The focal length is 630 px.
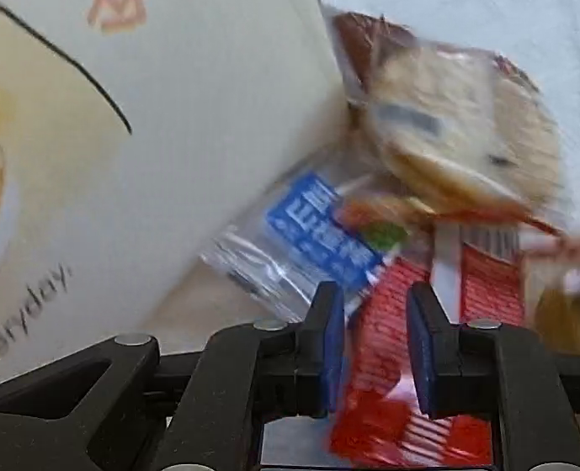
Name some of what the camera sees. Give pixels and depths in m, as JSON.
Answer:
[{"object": "blue-labelled packet", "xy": [320, 238], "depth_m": 0.196}, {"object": "round bun packet", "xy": [454, 129], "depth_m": 0.221}, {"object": "red packet", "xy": [396, 398], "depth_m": 0.171}]

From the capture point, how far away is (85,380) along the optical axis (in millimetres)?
89

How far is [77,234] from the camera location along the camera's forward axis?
144 millimetres

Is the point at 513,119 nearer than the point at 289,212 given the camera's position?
No

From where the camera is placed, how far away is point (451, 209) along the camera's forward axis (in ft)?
0.709

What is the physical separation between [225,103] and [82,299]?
67 millimetres

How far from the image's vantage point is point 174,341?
0.189 m

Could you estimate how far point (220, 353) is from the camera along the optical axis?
9.4 centimetres

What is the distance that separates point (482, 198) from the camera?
0.705 ft

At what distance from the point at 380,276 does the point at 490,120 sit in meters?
0.084

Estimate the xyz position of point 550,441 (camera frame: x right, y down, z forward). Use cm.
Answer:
(3.0, 2.6, 6.8)

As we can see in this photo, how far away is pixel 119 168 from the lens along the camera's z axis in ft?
0.493

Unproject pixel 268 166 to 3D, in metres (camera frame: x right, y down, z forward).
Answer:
(-0.007, -0.022, 0.201)

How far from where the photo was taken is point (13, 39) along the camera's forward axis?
114 mm

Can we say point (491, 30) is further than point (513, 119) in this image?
Yes

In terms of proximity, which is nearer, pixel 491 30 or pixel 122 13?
pixel 122 13

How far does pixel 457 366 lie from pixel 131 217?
0.093 meters

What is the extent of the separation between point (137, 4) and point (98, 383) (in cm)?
9.2
